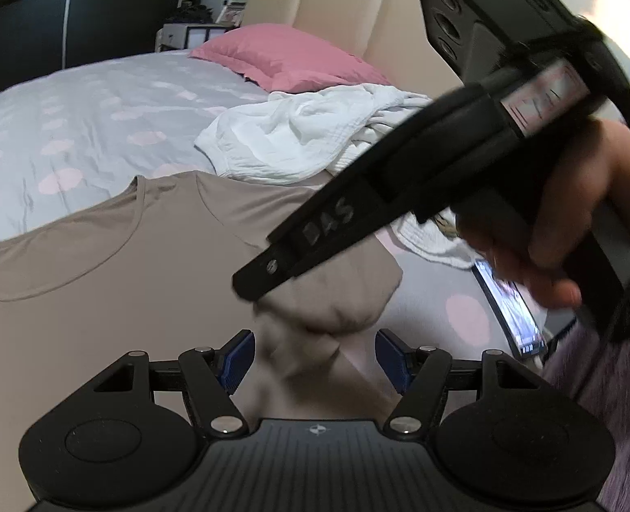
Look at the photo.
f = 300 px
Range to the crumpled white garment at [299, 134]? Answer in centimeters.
44.1 centimetres
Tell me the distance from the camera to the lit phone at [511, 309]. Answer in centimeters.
32.9 centimetres
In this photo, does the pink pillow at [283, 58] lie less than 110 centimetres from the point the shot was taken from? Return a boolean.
true
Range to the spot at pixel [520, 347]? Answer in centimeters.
28.7 centimetres
